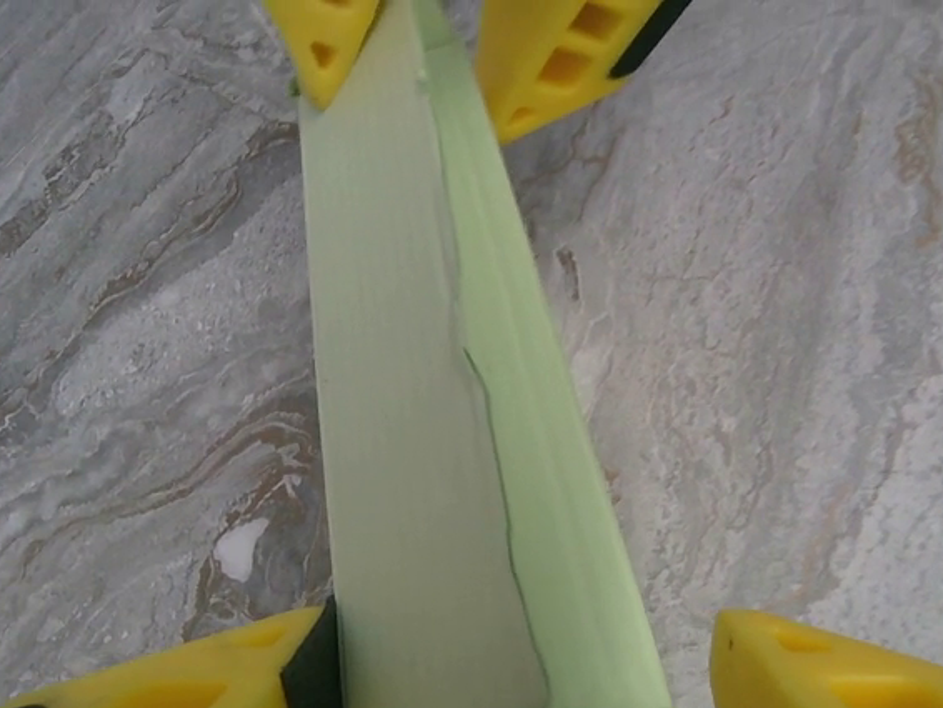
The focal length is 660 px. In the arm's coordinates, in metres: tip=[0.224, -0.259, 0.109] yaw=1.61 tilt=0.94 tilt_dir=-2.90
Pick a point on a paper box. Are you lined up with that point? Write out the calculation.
Paper box: at (414, 418)
Going straight down, the gripper lands at: (528, 646)
Gap right in the image ≈ -0.014 m
Gap up in the image ≈ 0.031 m
Image right, in the arm's axes = (cos(yaw), sin(yaw)) = (cos(1.61), sin(1.61)) = (-0.039, 0.999)
Image up, in the arm's axes = (-sin(yaw), cos(yaw)) = (-0.999, -0.039)
Move = gap right * image right + gap up * image up = -0.014 * (-0.039, 0.999) + 0.031 * (-0.999, -0.039) = (-0.030, -0.015) m
Target = tip + move = (0.224, -0.259) + (-0.030, -0.015) = (0.194, -0.274) m
Length of the move = sqrt((-0.030)^2 + (-0.015)^2) = 0.034 m
Lined up (within 0.02 m)? 0.034 >= 0.02, so no
